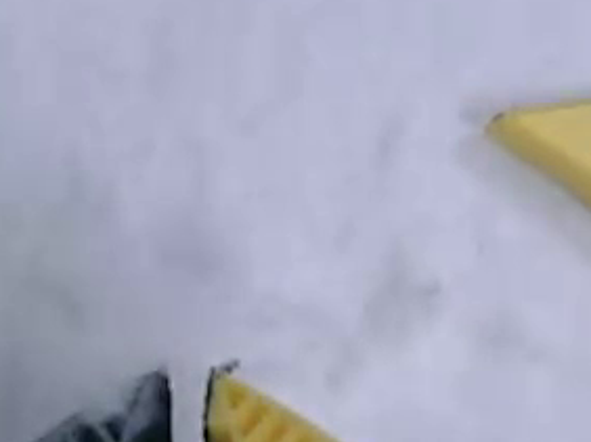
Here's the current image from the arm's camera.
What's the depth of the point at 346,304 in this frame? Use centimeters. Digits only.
14.1
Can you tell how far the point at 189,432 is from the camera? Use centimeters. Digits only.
13.9
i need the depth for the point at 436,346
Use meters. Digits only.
0.141
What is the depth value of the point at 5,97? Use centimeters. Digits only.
14.3
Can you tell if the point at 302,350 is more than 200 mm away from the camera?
no
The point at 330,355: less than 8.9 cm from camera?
no
